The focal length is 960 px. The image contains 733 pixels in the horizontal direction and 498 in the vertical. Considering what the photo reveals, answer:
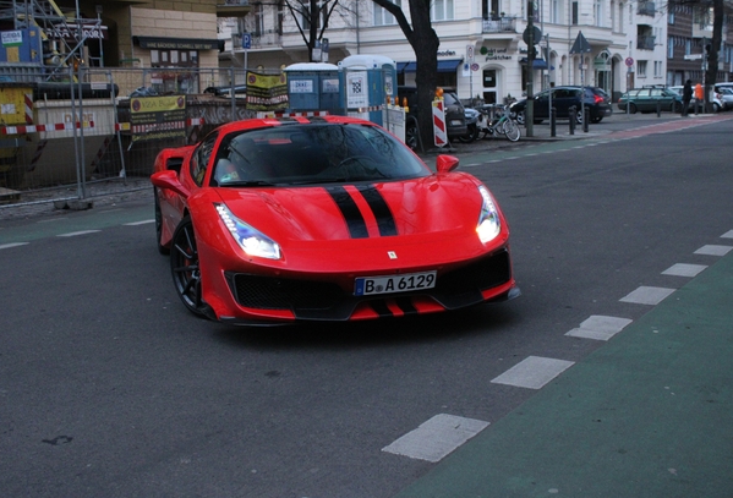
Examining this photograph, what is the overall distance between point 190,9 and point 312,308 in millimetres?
29660

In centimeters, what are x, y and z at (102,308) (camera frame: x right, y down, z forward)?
(-186, 42, 674)

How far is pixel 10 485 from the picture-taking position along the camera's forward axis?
3.67m

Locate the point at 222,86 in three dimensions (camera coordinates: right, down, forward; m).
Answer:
(-2.78, -3.13, 18.40)

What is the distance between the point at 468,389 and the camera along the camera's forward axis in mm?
4671

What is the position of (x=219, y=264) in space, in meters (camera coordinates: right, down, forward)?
(-0.86, 0.09, 5.62)

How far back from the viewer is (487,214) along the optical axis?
6.13m

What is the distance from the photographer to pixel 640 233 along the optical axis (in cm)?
936

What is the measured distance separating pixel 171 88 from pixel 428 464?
14426 millimetres

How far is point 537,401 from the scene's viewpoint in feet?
14.6

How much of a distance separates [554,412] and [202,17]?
31.3 metres

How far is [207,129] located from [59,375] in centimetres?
1268

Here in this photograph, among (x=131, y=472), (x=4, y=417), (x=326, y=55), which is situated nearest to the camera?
(x=131, y=472)

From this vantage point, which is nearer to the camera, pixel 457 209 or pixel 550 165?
pixel 457 209

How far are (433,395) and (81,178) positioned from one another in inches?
417

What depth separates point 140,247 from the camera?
9.48 meters

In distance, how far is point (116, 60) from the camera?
3156cm

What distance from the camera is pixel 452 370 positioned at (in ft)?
16.5

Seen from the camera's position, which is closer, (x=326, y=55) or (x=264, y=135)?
(x=264, y=135)

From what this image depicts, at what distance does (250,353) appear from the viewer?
5.47 m

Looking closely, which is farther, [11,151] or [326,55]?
[326,55]

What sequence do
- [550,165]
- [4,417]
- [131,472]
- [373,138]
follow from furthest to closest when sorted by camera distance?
1. [550,165]
2. [373,138]
3. [4,417]
4. [131,472]

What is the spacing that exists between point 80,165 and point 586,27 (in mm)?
56525
